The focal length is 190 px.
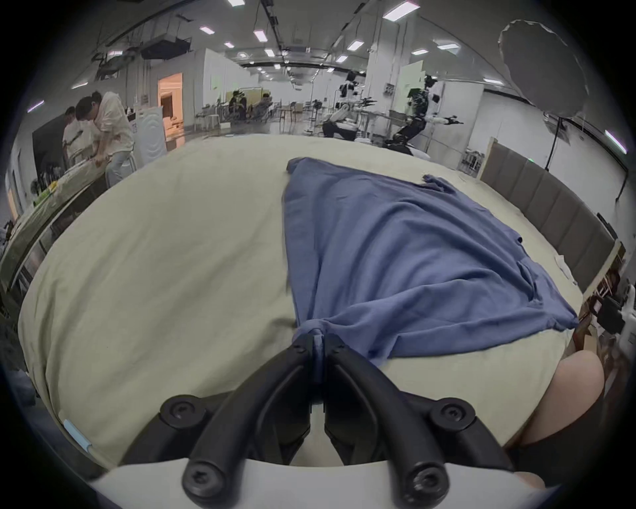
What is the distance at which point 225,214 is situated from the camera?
9.43 inches

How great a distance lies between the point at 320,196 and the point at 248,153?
38.1 cm

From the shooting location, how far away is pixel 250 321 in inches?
5.24

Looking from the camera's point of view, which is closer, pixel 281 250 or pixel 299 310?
pixel 299 310

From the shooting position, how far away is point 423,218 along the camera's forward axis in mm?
274

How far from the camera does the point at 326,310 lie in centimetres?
15.0

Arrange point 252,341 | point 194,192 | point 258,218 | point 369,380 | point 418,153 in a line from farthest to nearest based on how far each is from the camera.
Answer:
point 418,153 → point 194,192 → point 258,218 → point 252,341 → point 369,380

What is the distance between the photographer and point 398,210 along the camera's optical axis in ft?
0.91

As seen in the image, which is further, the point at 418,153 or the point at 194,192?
the point at 418,153

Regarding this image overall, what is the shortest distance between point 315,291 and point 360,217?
136 millimetres

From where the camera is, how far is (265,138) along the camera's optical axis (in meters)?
0.72

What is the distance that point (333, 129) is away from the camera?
10.766 feet

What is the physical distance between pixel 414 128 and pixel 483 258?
276.3 cm

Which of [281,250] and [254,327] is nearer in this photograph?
[254,327]

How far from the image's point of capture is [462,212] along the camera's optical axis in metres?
0.35

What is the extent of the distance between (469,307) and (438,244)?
0.325 feet

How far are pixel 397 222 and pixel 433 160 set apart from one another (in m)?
3.62

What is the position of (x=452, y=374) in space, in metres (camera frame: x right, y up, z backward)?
(0.120, -0.107, -0.118)

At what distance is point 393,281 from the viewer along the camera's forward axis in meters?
0.18

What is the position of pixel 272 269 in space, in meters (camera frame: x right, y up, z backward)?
(-0.044, -0.014, -0.178)

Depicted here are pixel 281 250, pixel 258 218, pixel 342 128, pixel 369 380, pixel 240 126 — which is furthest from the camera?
pixel 240 126

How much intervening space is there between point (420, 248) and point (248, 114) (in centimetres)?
729.5

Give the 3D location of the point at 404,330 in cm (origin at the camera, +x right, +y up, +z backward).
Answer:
(7.8, -6.8, -15.1)
